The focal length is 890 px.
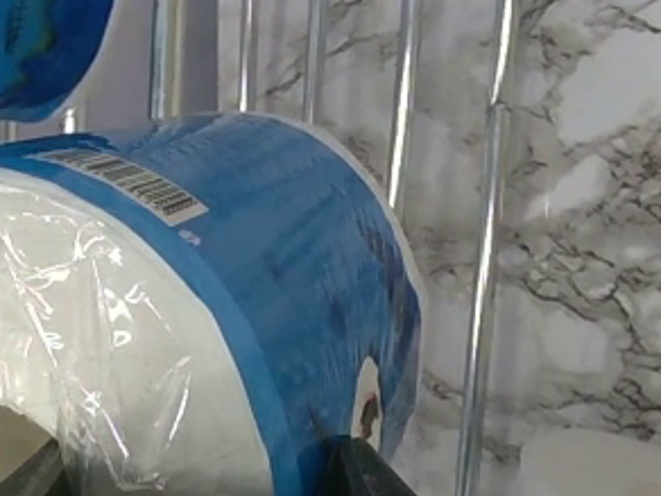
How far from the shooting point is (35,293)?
0.125 m

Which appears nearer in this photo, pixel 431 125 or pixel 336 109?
pixel 431 125

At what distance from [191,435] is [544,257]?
0.291 m

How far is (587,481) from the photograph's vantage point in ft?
0.921

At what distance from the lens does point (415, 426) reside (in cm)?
43.4

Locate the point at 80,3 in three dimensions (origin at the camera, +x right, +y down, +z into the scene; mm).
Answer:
(-75, -73, 268)

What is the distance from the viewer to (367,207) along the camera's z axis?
0.679 feet

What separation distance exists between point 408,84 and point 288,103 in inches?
3.58

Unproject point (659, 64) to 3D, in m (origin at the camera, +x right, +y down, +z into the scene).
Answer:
(0.124, -0.069, 0.359)

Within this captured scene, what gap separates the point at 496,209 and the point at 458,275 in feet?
0.119

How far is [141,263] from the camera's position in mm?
121

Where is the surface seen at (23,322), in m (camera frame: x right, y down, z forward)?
(-0.045, 0.011, 0.126)

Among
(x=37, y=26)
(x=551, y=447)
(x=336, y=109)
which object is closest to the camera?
(x=37, y=26)

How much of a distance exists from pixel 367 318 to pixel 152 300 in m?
0.061

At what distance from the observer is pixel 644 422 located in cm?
35.3

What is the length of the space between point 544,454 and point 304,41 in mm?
294

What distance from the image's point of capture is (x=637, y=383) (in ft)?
1.166

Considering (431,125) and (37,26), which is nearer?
(37,26)

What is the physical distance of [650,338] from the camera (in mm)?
353

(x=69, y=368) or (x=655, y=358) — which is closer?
(x=69, y=368)

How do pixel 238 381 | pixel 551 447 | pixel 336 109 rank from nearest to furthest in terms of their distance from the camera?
pixel 238 381 < pixel 551 447 < pixel 336 109

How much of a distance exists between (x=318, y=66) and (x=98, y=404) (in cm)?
39.2

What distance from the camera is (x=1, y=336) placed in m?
0.127
